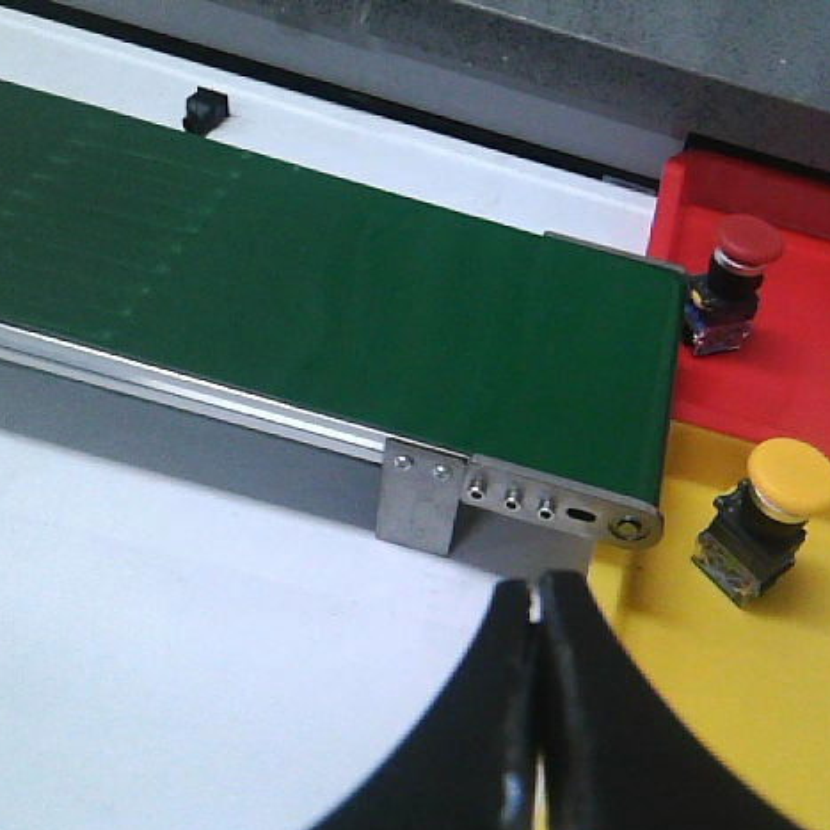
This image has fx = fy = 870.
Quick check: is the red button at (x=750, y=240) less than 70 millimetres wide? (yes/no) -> yes
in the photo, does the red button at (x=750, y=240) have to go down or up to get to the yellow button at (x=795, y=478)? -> down
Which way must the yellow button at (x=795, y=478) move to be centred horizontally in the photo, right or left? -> left
